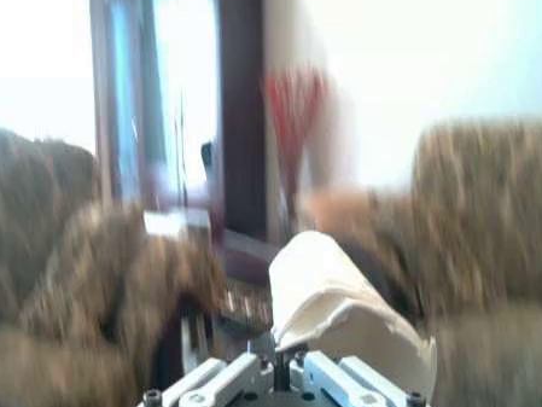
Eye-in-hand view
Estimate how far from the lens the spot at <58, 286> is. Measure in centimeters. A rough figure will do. 131cm
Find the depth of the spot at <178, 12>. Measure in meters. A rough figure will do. 2.76m
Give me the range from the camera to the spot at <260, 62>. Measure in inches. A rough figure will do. 109in
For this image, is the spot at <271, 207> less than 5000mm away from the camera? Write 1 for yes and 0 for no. 1
